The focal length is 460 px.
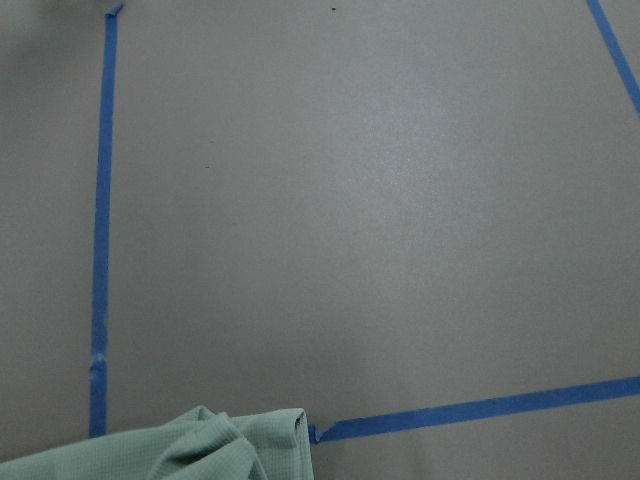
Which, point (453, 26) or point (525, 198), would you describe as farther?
point (453, 26)

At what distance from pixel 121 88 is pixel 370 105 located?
194 millimetres

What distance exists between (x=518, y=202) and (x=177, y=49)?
28.8 centimetres

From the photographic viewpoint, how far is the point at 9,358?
0.935 feet

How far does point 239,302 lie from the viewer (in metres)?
0.30

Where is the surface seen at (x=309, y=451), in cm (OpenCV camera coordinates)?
(-0.7, 11.9, 25.7)

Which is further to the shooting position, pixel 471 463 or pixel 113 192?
pixel 113 192

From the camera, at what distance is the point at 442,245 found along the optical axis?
307 millimetres

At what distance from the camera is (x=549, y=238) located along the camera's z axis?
1.009ft

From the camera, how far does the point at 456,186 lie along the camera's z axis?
0.32 metres

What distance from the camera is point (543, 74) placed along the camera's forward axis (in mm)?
357

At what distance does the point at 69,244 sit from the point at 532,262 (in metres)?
0.31

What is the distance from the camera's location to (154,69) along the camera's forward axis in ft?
1.20

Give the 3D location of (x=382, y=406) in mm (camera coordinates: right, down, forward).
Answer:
(36, 98, 271)

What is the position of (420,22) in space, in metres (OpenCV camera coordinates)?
(0.082, -0.178, 0.380)

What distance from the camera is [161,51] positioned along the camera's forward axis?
0.37 meters

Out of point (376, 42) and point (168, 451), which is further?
point (376, 42)

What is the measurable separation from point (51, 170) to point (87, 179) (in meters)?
0.03

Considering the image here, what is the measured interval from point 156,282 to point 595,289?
28.2 centimetres

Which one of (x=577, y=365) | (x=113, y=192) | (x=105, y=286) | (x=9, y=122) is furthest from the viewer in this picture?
(x=9, y=122)

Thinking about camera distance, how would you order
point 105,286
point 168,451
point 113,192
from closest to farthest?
point 168,451 < point 105,286 < point 113,192

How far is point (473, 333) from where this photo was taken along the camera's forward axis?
286mm

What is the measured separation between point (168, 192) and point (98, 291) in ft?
0.27
